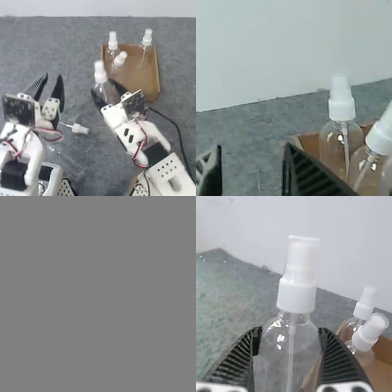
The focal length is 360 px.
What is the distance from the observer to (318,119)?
0.468 meters

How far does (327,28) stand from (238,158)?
0.739 feet

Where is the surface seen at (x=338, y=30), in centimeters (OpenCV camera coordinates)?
(6.2, -9.5, 51.9)

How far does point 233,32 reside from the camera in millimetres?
502

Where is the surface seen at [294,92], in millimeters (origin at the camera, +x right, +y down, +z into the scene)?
(0, -8, 541)

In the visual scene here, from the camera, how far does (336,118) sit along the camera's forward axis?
310 mm

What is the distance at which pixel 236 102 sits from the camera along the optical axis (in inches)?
20.86

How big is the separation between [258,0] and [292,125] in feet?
0.568

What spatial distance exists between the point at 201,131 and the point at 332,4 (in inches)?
9.58

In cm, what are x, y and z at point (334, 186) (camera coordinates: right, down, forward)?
(1.1, 2.5, 10.4)

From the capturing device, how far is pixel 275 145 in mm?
425

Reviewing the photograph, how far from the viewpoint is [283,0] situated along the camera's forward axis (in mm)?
487

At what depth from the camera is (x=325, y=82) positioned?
562mm

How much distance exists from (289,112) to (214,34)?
0.152m

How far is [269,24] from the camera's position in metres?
0.503

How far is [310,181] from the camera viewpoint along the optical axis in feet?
0.352
